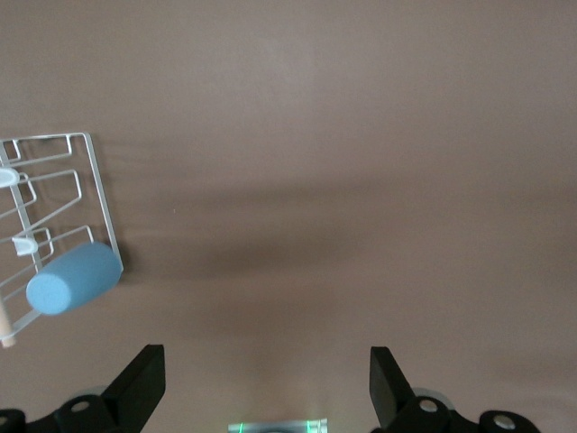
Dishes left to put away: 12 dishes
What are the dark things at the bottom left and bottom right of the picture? The gripper's black fingers
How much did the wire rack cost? The photo can't tell us what it cost.
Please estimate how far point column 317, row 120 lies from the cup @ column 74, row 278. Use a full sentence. A straight line from point column 317, row 120 to the cup @ column 74, row 278 would be 15.5 in long.
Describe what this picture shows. A view past two black gripper fingers shows a white wire rack holding a blue cup-like object on a plain brownish surface.
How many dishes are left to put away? 12 dishes
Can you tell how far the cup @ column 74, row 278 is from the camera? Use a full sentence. From where the picture was taken, the cup @ column 74, row 278 is about 17.3 in away.
